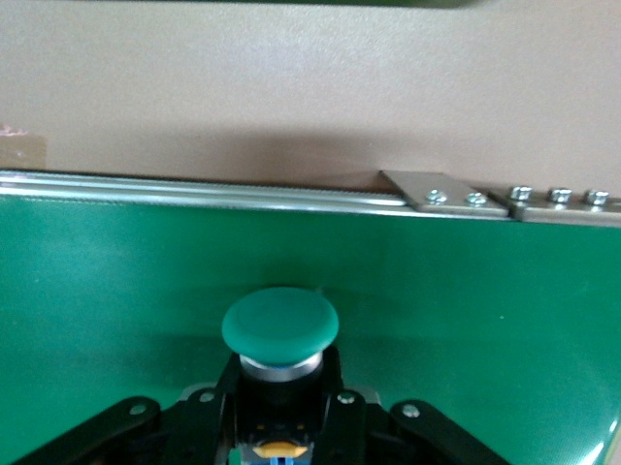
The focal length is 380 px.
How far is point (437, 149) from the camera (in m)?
0.191
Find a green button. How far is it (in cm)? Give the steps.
Location: (277, 326)
Opposite edges: (222, 326), (338, 326)
Span in the image = 338 - 222 = 116 px
True span ~ 3.9 cm
Depth = focal length * true span / span in the image = 380 * 3.9 / 116 = 12.8 cm
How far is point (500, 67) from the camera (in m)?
0.177
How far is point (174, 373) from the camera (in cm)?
15.5
